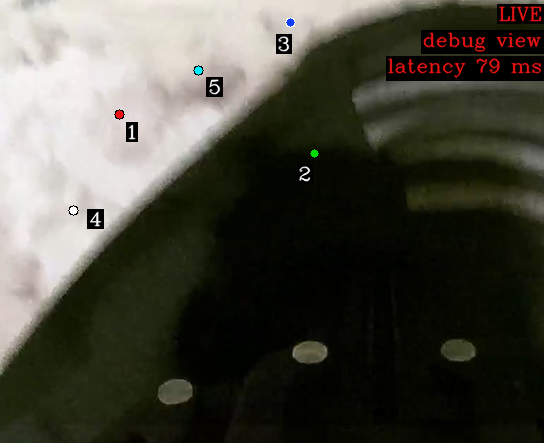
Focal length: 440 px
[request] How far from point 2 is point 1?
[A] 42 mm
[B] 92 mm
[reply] B
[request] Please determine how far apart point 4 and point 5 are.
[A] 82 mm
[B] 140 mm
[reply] A
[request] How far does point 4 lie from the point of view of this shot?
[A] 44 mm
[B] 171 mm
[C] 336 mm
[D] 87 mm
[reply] B
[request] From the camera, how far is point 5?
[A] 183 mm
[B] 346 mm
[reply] A
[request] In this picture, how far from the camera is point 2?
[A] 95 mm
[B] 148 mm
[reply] B
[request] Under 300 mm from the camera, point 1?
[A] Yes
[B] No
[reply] A
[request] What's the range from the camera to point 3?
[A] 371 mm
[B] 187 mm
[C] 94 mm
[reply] B
